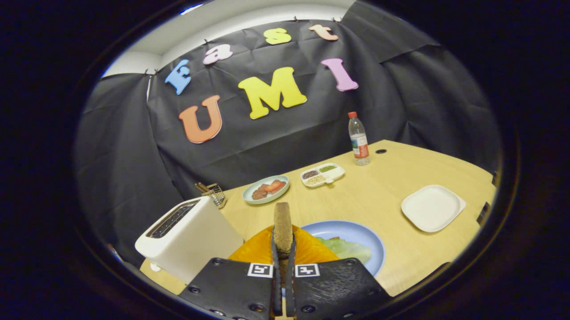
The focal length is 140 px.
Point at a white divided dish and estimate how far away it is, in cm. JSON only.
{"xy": [322, 174], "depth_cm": 55.4}
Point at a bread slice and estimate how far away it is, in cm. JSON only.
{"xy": [282, 226], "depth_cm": 11.5}
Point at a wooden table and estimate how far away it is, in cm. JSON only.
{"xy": [392, 178], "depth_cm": 36.2}
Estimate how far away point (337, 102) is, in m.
0.787
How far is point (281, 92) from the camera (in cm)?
77.3
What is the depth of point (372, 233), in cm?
17.9
